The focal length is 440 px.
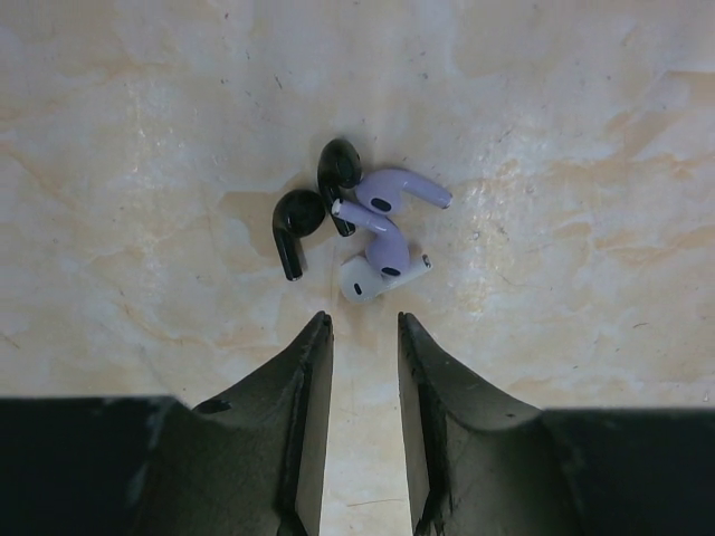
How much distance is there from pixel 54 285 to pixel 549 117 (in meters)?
0.18

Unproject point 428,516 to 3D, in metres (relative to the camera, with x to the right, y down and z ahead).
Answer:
(0.011, 0.043, 0.076)

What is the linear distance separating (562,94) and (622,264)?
0.07m

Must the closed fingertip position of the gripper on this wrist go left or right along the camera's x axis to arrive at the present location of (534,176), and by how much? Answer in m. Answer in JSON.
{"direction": "right", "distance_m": 0.058}

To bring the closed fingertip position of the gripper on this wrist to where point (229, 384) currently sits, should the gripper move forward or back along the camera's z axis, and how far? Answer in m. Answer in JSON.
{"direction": "forward", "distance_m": 0.027}

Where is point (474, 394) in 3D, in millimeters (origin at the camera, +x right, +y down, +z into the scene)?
(21, 23, 81)

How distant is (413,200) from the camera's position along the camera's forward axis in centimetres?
15.1

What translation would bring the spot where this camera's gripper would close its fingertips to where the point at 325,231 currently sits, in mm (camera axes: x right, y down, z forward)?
(-14, -32, 4)

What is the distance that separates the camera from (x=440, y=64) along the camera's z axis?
134 millimetres

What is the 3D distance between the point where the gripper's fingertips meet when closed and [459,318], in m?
0.04

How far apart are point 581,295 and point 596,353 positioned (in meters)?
0.03

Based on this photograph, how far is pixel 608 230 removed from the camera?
0.526 ft

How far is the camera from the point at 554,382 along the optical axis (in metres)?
0.19

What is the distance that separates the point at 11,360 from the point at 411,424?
0.16 metres

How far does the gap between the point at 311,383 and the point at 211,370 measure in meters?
0.10

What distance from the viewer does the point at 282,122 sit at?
0.14 meters

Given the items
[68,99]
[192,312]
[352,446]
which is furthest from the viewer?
[352,446]

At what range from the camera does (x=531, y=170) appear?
0.15 m

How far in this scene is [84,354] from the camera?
166 millimetres

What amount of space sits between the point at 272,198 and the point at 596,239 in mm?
119

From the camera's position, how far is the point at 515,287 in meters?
0.17

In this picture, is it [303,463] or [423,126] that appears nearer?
[303,463]

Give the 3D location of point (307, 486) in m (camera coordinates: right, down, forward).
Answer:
(-0.011, 0.043, 0.086)

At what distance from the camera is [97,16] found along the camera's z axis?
123 millimetres

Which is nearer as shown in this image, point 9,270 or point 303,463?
point 303,463

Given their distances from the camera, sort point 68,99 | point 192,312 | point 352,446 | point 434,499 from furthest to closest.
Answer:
point 352,446 > point 192,312 > point 68,99 > point 434,499
